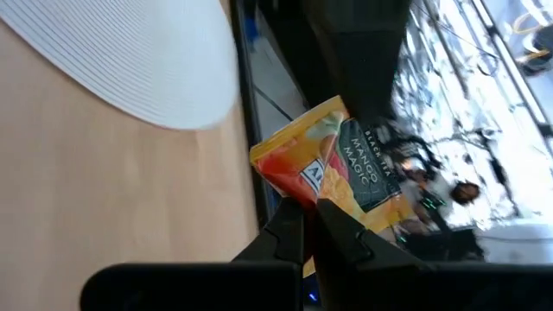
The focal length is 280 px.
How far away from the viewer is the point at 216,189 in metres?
0.33

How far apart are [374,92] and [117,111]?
0.22 m

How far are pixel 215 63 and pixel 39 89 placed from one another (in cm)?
25.0

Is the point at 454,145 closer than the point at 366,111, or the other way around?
the point at 366,111

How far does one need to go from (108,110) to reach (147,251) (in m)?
0.12

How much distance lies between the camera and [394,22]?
0.313 ft

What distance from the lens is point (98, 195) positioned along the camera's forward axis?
20.2 centimetres

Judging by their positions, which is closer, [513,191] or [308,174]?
[308,174]

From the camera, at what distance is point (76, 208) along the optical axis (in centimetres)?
18.6

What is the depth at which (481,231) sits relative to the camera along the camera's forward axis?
106.63 inches

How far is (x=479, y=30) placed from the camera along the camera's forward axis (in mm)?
3404

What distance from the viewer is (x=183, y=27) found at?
36.0 cm

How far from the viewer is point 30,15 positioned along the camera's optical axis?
0.19 meters

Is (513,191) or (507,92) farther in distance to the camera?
(507,92)

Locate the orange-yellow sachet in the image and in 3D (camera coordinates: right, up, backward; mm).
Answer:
(333,168), at (21, -5, -110)

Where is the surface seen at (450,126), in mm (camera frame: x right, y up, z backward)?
(2067, 361, -3332)

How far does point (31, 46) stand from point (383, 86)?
0.755 feet

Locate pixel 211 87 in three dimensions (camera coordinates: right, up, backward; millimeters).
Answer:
(-90, 93, -378)
